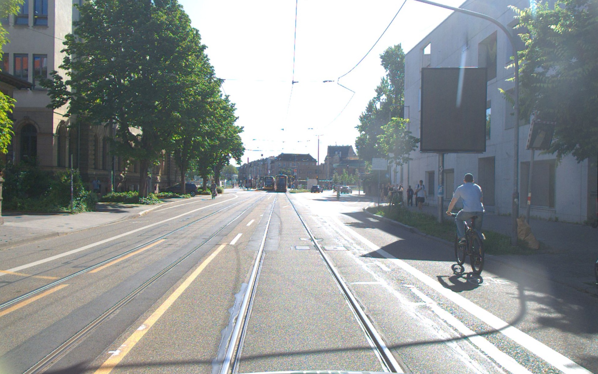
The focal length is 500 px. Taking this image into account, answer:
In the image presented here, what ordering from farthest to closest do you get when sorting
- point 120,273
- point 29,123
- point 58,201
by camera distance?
1. point 29,123
2. point 58,201
3. point 120,273

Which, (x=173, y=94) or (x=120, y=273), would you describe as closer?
(x=120, y=273)

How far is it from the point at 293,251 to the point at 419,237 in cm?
621

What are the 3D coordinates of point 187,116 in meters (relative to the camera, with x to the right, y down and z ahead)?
(-8.63, -4.74, 37.09)

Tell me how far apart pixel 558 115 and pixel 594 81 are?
49.4 inches

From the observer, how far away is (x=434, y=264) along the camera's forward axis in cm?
1057

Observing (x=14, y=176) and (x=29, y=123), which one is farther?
(x=29, y=123)

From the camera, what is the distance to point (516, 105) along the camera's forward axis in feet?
49.1

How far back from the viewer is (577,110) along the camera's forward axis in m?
14.2

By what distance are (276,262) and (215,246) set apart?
3126 mm

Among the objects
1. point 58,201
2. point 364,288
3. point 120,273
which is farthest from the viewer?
point 58,201

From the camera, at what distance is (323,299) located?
6.92m

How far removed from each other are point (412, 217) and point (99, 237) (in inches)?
501

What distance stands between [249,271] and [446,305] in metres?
3.72

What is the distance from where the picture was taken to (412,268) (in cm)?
984

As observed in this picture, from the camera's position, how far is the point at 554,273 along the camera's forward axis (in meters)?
9.48

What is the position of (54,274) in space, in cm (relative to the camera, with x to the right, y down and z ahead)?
(-433, 149, 872)

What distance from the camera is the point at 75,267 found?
9.46 m

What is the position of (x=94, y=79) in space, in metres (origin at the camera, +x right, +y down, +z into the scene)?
(-14.66, -6.98, 35.21)

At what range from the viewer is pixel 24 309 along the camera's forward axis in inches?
237

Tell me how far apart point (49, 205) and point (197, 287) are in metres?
20.4

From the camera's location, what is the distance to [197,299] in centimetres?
686

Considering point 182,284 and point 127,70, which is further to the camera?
point 127,70
